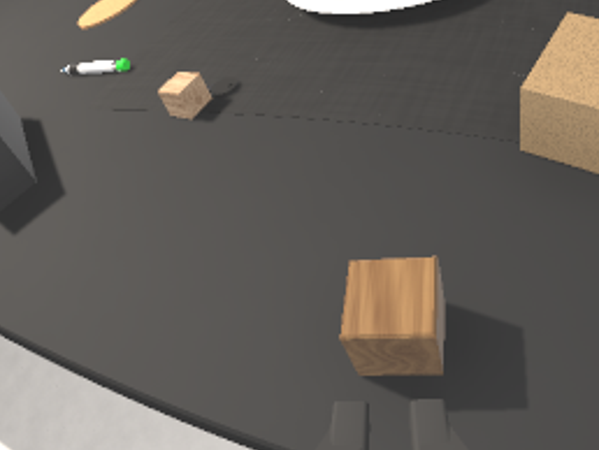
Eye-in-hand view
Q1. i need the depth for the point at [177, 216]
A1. 31.9 centimeters

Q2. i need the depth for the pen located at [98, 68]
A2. 48.5 centimeters

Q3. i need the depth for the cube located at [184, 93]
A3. 36.9 centimeters

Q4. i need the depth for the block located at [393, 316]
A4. 19.2 centimeters

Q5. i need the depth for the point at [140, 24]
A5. 54.7 centimeters

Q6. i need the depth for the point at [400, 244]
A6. 25.6 centimeters

